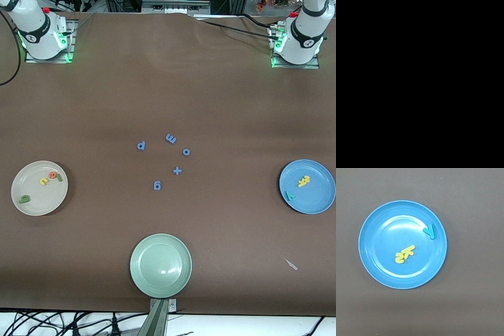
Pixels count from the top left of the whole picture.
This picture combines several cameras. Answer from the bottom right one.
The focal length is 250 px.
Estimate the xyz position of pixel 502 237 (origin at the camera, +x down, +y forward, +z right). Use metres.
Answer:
(-0.033, 0.584, 0.191)

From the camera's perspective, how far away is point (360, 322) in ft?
1.975

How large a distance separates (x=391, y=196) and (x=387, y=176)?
45 millimetres

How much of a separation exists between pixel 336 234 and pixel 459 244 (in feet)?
0.945

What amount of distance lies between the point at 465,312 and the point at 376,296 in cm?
21.5

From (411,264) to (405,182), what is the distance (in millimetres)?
186

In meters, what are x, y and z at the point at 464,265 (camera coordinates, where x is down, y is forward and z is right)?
(0.031, 0.589, 0.104)

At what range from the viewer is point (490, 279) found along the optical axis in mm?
589

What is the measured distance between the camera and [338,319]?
0.603 m

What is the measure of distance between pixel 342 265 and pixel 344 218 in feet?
0.360

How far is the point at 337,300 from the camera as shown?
601 millimetres

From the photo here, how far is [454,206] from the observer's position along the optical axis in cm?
58.5

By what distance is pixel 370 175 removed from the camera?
587 mm

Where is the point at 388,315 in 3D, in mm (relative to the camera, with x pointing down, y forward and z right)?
(152, 599, -75)

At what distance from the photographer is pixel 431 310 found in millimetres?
596

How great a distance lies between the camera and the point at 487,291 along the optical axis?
1.936 ft

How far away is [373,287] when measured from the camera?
598 mm

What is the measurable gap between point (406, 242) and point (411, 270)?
67mm
